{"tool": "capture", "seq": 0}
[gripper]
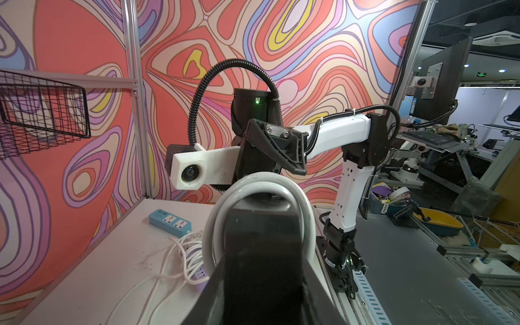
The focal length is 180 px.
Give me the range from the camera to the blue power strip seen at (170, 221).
Roughly 0.643 m.
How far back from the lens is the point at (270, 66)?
Roughly 0.688 m.
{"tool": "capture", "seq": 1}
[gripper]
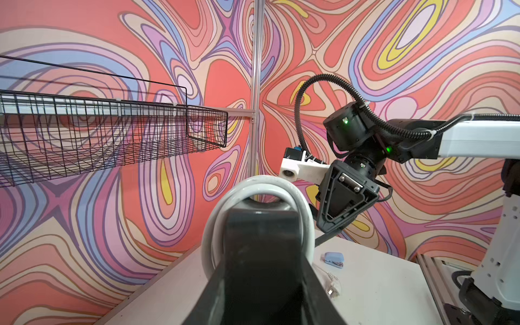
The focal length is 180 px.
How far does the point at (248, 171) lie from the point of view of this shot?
Roughly 0.952 m.
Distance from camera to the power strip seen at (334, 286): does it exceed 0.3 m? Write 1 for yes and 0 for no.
1
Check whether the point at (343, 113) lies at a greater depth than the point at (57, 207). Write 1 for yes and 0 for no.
0
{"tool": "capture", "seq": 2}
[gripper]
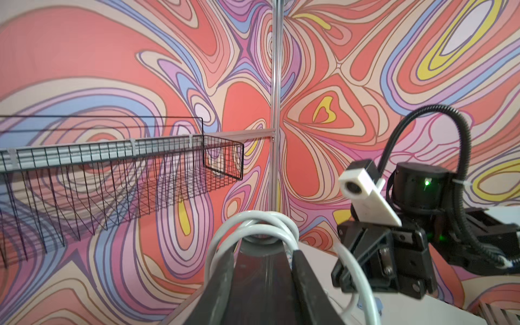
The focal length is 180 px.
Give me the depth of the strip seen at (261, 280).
Roughly 0.081 m.
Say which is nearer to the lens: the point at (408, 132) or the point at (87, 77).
The point at (87, 77).
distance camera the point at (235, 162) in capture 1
Roughly 0.847 m.
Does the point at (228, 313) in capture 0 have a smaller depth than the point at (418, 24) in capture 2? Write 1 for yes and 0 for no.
1
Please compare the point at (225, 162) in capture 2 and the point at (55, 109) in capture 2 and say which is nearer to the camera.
The point at (55, 109) in capture 2.
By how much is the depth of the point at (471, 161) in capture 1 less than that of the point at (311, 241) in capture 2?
0.282 m.
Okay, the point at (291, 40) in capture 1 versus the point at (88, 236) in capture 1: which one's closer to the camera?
The point at (88, 236) in capture 1.
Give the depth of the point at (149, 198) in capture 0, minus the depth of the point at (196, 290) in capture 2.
0.244 m.
